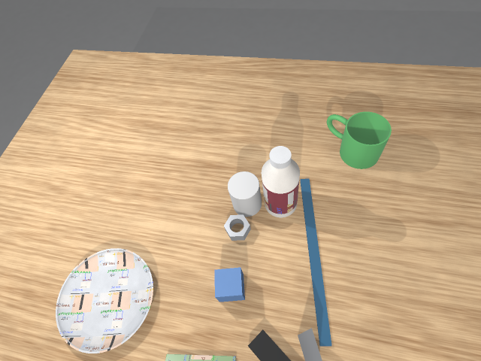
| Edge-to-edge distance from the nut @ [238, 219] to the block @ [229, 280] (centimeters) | 5.7 |
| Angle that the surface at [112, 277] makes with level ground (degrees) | 0 |
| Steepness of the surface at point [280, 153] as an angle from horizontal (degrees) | 0 |
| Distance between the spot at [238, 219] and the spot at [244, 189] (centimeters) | 6.3 |
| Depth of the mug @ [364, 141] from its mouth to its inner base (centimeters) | 6.8 |
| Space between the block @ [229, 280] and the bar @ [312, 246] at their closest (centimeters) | 10.5 |
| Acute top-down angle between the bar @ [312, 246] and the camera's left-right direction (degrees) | 90 |
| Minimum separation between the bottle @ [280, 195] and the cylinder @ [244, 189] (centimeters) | 0.5 |
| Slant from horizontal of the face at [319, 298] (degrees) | 0 |
